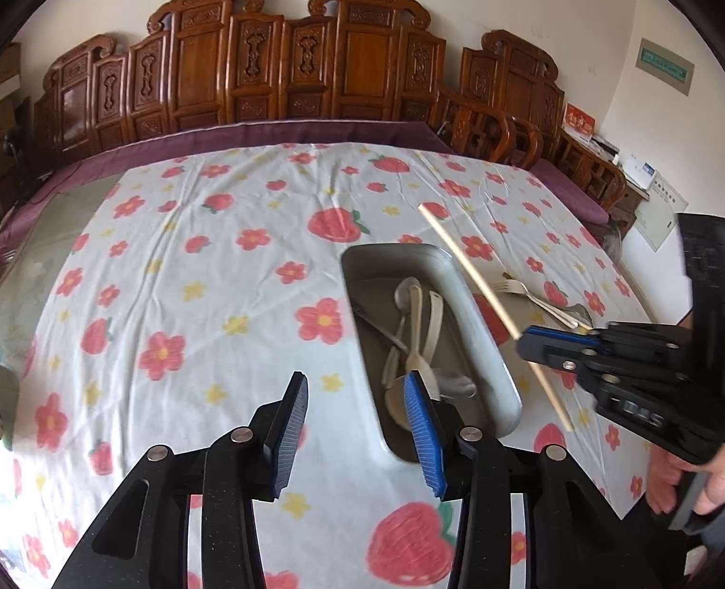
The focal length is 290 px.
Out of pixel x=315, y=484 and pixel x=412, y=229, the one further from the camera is pixel x=412, y=229.
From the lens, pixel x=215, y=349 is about twenty-five centimetres away.
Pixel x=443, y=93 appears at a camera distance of one hundred centimetres.
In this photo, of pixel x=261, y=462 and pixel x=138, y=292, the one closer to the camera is pixel x=261, y=462.
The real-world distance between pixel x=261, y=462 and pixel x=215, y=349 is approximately twenty-one centimetres.
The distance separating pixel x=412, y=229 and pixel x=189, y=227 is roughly thirty-three centimetres.
